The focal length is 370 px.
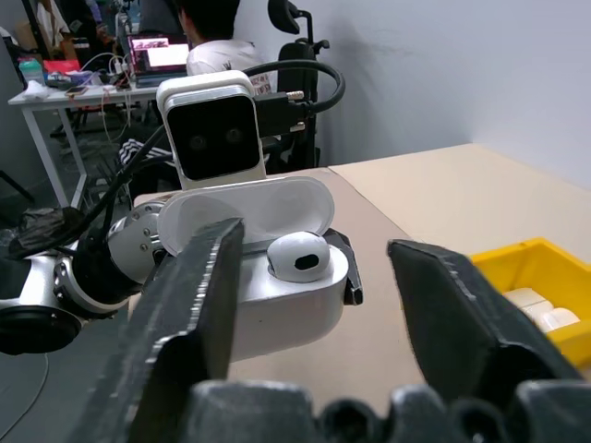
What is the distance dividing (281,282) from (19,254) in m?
0.277

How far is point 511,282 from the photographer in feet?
1.295

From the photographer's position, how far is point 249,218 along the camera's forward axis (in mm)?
139

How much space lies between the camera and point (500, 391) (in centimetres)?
6.8

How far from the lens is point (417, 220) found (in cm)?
57.8

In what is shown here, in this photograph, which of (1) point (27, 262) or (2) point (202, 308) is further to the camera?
(1) point (27, 262)

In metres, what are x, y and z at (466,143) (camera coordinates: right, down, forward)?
(0.442, -0.194, 0.905)

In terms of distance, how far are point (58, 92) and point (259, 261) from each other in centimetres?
162.0

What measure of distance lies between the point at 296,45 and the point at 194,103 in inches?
44.84

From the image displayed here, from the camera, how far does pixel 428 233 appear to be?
53.9 centimetres

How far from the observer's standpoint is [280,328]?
4.60 inches

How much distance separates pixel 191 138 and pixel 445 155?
79.3 cm

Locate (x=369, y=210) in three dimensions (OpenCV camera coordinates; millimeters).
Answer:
(134, -17, 615)

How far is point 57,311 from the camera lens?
0.916ft

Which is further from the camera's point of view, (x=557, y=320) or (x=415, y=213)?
(x=415, y=213)

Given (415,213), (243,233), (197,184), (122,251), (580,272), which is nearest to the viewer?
(243,233)

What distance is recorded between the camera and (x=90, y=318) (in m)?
0.297
